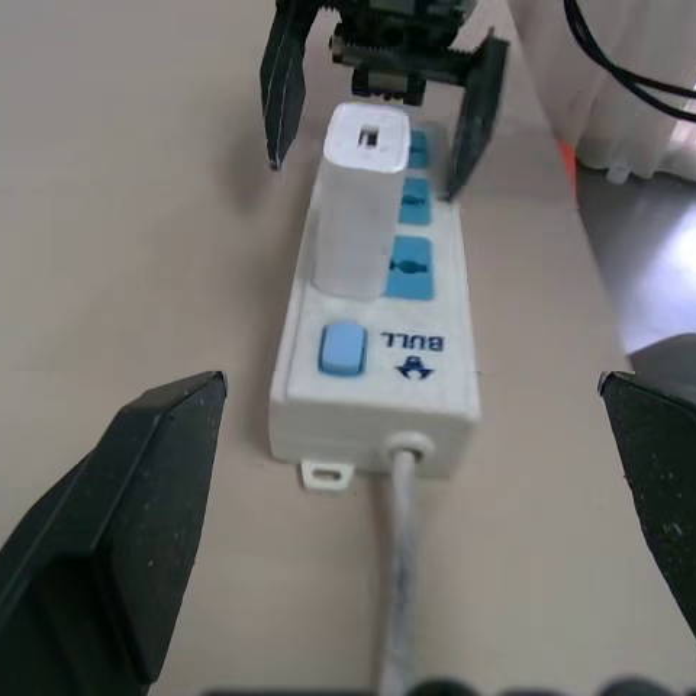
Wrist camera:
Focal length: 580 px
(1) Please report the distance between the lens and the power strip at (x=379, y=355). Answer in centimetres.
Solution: Looks like 16.2 centimetres.
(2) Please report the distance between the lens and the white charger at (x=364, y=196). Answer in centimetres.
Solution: Looks like 14.9 centimetres.
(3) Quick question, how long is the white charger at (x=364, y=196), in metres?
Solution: Approximately 0.055 metres.
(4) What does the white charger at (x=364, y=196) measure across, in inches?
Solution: About 0.9 inches.
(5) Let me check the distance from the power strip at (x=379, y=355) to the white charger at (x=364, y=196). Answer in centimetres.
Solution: About 4.4 centimetres.
